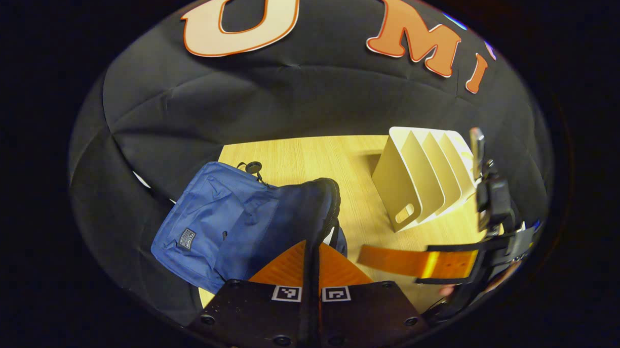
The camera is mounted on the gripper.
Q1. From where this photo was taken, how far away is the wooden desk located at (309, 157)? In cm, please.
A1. Depth: 54.8cm.

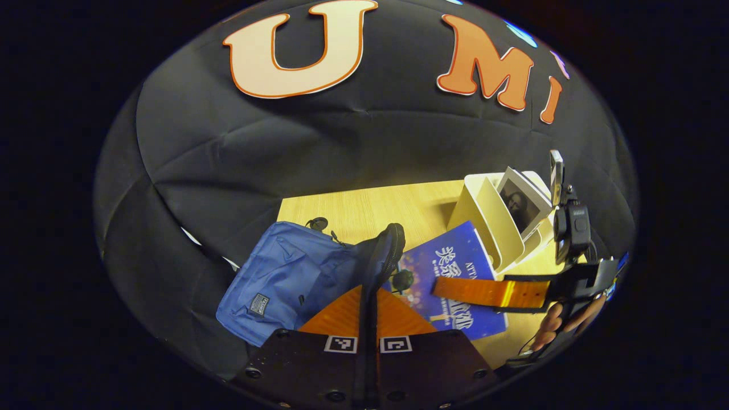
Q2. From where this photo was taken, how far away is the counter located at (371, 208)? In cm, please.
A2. Depth: 57.8cm.

